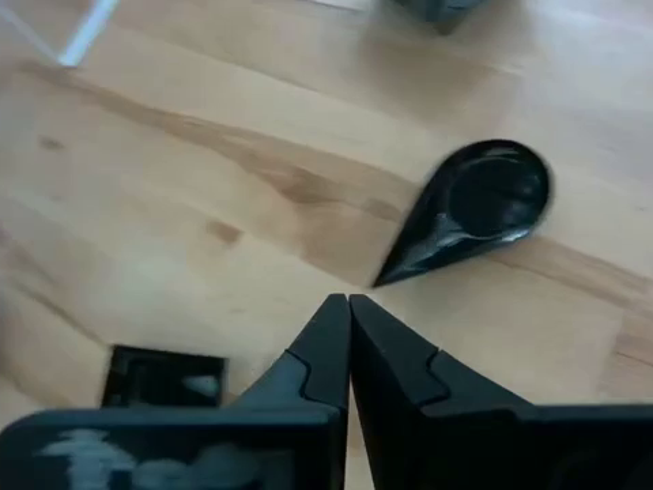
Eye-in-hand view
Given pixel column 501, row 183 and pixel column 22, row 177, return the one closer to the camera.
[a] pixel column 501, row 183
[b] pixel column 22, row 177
a
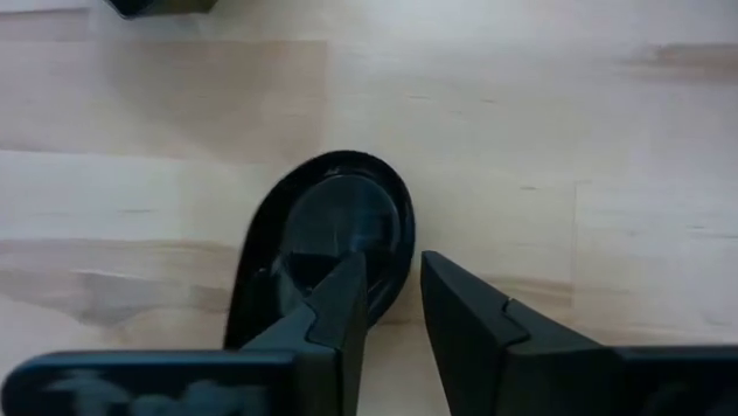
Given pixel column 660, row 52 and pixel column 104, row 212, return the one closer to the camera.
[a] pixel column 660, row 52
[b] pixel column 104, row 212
a
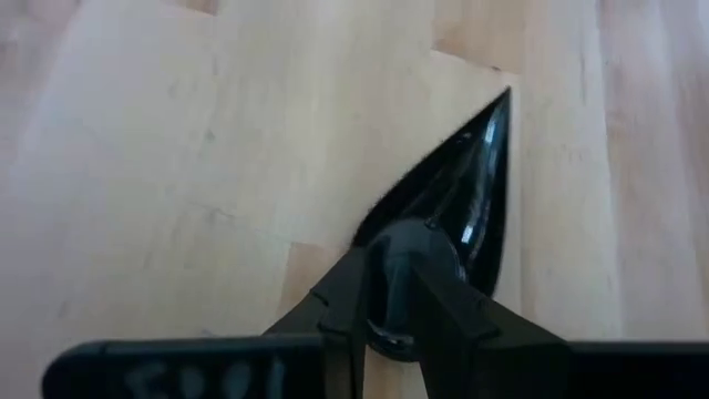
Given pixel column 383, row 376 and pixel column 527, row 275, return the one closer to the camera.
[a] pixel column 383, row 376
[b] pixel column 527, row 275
a
